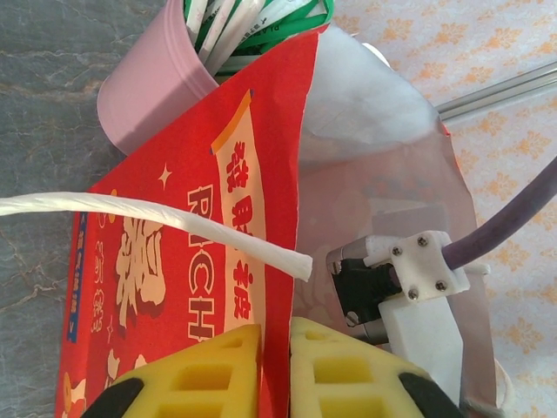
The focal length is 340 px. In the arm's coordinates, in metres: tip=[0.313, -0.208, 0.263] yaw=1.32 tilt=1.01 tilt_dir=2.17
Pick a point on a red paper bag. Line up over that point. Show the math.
Red paper bag: pixel (166, 262)
Going straight down, the gripper lands at: (182, 326)
Gap right in the picture ≈ 0.004 m
Gap up in the picture ≈ 0.026 m
Picture right, in the arm's axes = (cos(yaw), sin(yaw)) = (cos(1.32), sin(1.32)) = (0.248, 0.969)
Picture up, in the arm's axes = (-sin(yaw), cos(yaw)) = (-0.969, 0.248)
Move = gap right × picture right + gap up × picture up = 0.004 × (0.248, 0.969) + 0.026 × (-0.969, 0.248) = (-0.024, 0.010) m
New position = tip + move = (0.313, -0.208) + (-0.024, 0.010) = (0.289, -0.198) m
Length of the move = √((-0.024)² + 0.010²) = 0.026 m
Lined up before moving (within 0.02 m)? 0.026 ≥ 0.02, so no
